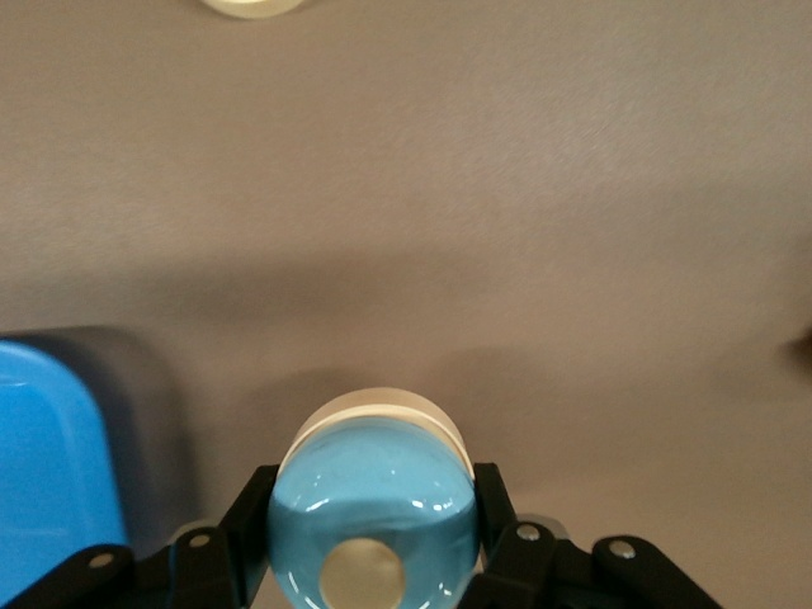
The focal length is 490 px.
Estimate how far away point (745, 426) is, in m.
0.212
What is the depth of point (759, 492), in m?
0.217
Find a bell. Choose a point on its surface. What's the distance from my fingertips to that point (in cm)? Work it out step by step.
Where the fingertips would meet: at (376, 485), depth ≈ 16.4 cm
Bell: at (372, 514), depth ≈ 11.8 cm
Ahead = object depth - fingertip depth = 11.8 - 16.4 = -4.6 cm
Right of the fingertips ≈ 0.2 cm
Down from the fingertips ≈ -1.0 cm
Distance = √(ahead² + right² + down²) = √((-4.6)² + 0.2² + (-1.0)²) = 4.7 cm
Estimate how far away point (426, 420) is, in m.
0.143
